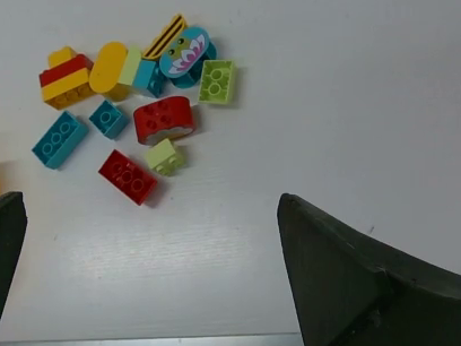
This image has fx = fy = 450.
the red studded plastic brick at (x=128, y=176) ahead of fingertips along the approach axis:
19.9 centimeters
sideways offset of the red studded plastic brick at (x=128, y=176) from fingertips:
left: 3.7 centimeters
